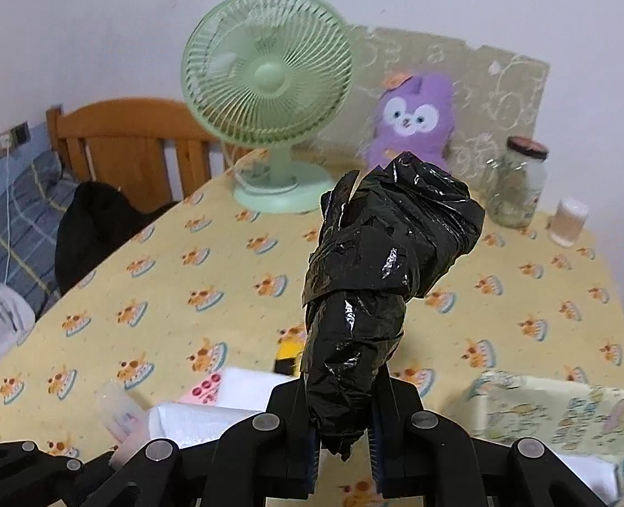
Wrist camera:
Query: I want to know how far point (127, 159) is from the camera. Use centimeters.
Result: 91.3 centimeters
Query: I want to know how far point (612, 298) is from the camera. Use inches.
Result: 14.0 inches
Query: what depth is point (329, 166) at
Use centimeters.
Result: 64.7 centimeters
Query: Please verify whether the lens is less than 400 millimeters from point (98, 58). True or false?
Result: false
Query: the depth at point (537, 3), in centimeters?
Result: 36.6 centimeters
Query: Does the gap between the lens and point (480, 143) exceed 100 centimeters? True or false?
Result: false
